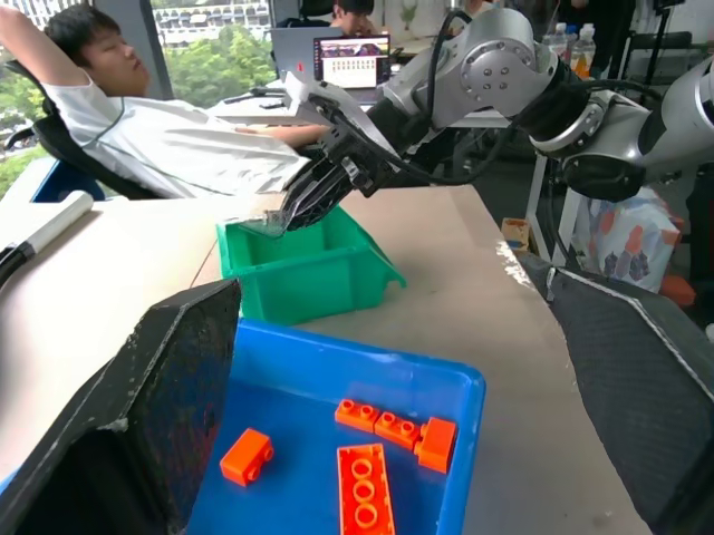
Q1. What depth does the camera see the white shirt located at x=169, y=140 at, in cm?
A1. 97.9 centimetres

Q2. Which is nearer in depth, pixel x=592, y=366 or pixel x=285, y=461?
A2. pixel x=592, y=366

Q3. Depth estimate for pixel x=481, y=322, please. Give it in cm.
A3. 41.0 centimetres

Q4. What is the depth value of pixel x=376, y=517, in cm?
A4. 24.1 centimetres

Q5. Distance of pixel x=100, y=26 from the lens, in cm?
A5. 97.2 centimetres

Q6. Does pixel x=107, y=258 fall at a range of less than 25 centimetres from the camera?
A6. no

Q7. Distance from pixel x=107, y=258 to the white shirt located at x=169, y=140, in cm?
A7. 52.4 centimetres

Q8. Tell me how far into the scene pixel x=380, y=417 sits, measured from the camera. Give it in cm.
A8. 30.5 centimetres

